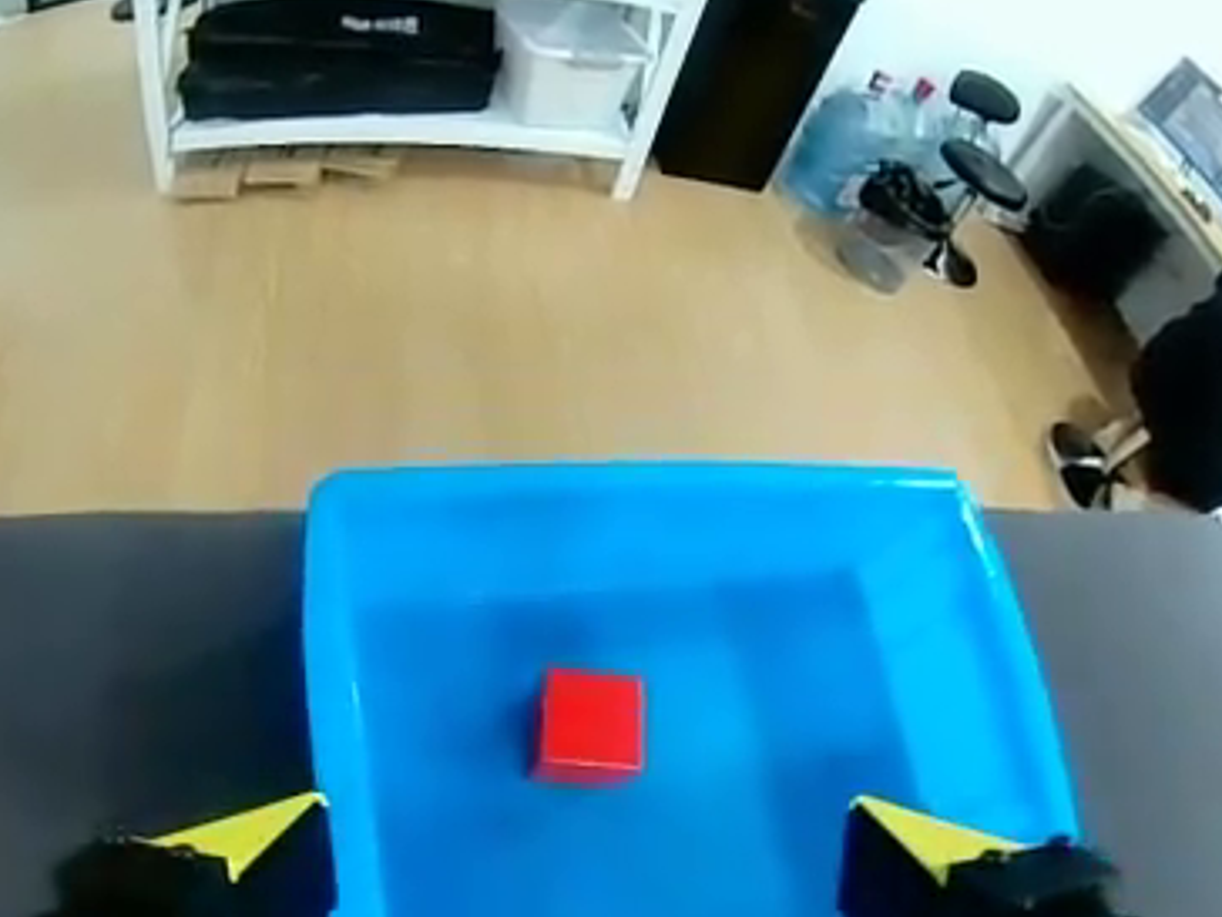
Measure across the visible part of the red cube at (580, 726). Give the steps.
Actual size ≈ 3.2 cm
Edge pixels: (537, 724), (644, 730)
Apparent size = √((644 − 537)² + (730 − 724)²) = 107 px
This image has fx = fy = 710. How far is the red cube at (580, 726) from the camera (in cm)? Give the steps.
Depth = focal length × actual size / apparent size = 710 × 3.2 / 107 = 21.2 cm
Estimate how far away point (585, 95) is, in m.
1.329
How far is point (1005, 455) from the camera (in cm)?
155.8
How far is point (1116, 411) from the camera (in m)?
1.883
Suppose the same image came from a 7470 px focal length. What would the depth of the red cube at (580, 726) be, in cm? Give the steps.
Depth = focal length × actual size / apparent size = 7470 × 3.2 / 107 = 223.4 cm
